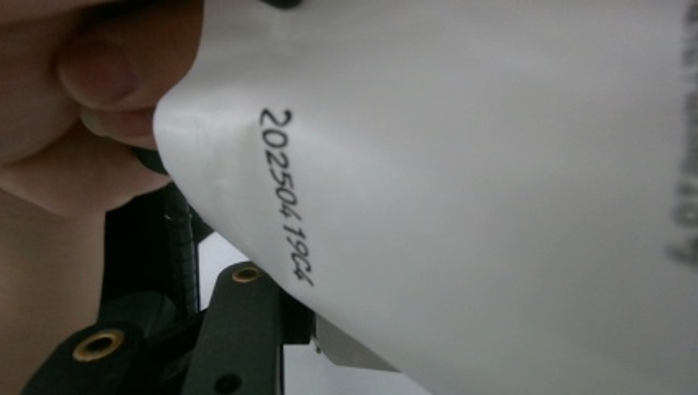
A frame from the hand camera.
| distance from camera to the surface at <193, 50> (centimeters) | 6.8 |
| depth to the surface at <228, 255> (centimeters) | 35.4 |
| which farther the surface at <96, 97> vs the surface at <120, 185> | surface at <120, 185> |
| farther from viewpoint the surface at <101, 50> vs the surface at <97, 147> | surface at <97, 147> |
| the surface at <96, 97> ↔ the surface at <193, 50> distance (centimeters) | 2.1 |
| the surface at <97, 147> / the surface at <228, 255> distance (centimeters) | 27.8 |
